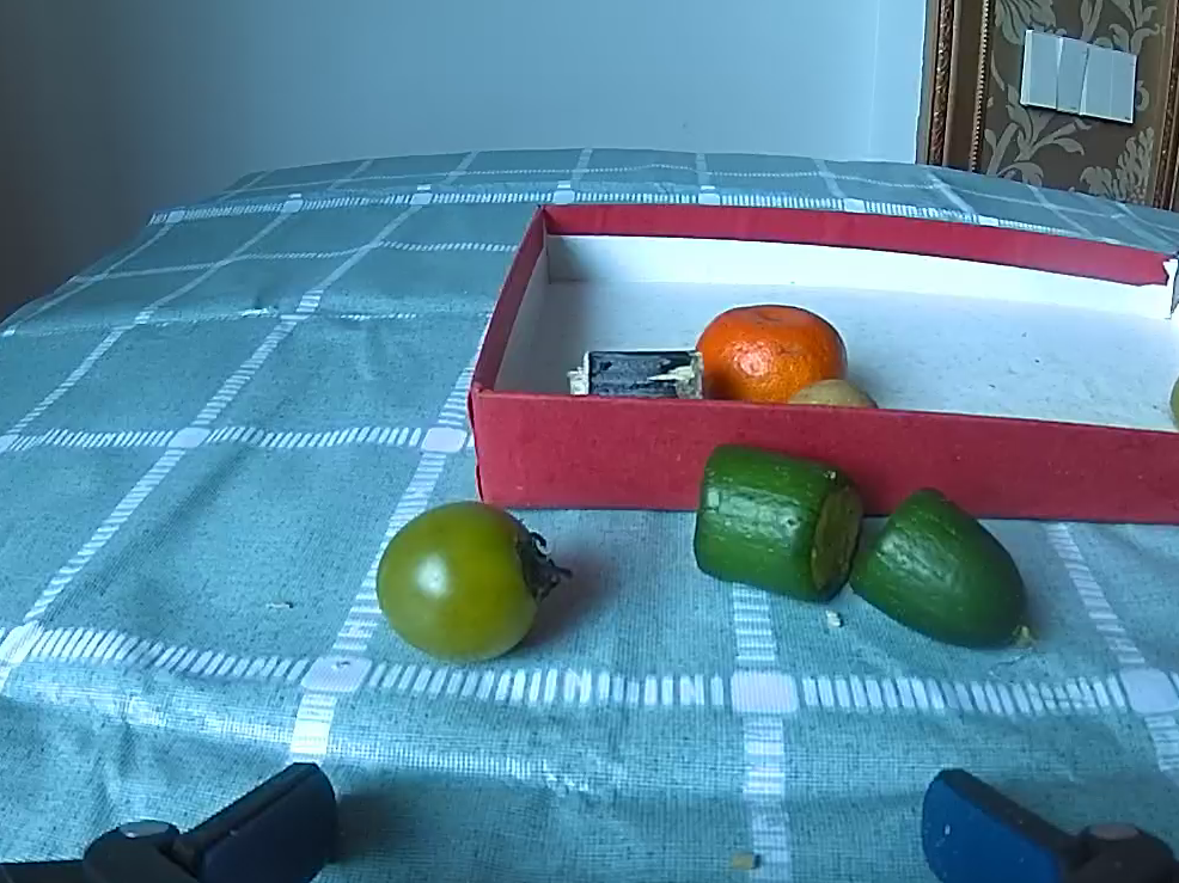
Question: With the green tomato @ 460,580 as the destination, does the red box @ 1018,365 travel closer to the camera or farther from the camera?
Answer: Closer

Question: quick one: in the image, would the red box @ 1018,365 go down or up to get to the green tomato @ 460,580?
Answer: Down

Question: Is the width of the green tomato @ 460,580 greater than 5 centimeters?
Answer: No

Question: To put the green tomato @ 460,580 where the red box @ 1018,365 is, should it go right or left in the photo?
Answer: Right

